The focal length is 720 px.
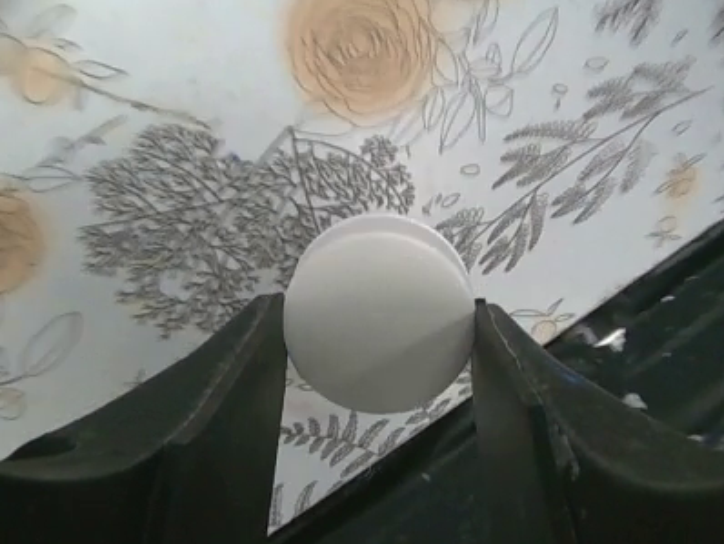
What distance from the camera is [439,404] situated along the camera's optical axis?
0.218 metres

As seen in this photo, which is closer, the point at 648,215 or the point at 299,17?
the point at 299,17

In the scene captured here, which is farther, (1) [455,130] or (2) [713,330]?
(2) [713,330]

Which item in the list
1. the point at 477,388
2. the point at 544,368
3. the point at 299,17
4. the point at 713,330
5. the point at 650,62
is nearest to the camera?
the point at 544,368

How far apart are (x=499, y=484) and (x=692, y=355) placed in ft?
0.522

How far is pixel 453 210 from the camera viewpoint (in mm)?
201

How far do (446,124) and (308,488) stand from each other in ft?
0.371

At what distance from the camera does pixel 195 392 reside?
0.095 meters

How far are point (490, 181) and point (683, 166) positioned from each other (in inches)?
2.59

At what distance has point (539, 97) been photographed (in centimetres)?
19.8

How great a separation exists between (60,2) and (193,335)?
0.087 meters

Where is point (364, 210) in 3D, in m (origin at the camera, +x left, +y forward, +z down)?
(-0.001, 0.194, -0.017)

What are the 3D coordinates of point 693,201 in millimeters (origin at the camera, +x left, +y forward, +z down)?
(-106, 222, -23)

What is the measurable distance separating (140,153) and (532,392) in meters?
0.120

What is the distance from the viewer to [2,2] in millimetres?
158

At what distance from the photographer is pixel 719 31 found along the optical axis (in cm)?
20.7

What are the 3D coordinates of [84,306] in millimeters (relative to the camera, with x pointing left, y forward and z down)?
(70, 182, 9)

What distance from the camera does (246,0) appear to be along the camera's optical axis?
0.171 metres

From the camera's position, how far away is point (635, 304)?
23.0 centimetres

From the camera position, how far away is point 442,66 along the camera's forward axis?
0.188m

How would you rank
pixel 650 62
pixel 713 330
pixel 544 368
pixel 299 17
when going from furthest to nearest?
1. pixel 713 330
2. pixel 650 62
3. pixel 299 17
4. pixel 544 368

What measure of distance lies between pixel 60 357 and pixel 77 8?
0.086 metres

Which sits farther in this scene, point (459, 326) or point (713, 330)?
point (713, 330)
